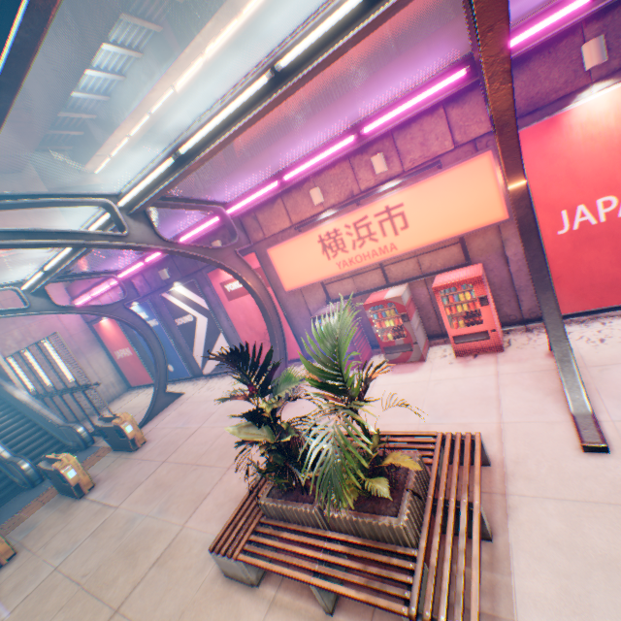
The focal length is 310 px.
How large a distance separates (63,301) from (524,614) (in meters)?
22.5

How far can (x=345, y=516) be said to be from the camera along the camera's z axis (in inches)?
165

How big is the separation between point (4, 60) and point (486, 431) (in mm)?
7764

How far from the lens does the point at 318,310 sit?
1018 cm

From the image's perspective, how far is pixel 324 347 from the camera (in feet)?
14.1

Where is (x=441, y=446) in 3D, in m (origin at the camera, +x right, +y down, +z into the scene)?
(2.21, 2.29, 5.23)

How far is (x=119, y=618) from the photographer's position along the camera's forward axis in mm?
5191

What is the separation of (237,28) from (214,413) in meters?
16.7

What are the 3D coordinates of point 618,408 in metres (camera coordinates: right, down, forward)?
(4.93, 1.56, 4.96)

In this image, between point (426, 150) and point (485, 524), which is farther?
point (426, 150)

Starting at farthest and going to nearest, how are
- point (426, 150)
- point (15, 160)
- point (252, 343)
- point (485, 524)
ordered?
point (15, 160)
point (252, 343)
point (426, 150)
point (485, 524)

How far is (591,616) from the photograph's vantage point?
3068 mm

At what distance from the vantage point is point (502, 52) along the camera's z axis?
141 inches

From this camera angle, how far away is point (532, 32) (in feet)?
17.0

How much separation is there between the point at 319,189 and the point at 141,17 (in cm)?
1235

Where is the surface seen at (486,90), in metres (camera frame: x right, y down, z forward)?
(2.56, -3.19, 4.51)

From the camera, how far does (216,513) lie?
256 inches

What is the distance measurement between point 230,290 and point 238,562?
8937 millimetres

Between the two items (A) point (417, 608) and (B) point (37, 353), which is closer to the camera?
(A) point (417, 608)

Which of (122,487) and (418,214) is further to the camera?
(122,487)

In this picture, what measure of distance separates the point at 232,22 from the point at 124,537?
18862 mm

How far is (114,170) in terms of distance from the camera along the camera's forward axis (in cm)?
2248

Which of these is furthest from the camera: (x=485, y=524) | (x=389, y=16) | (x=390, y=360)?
(x=390, y=360)
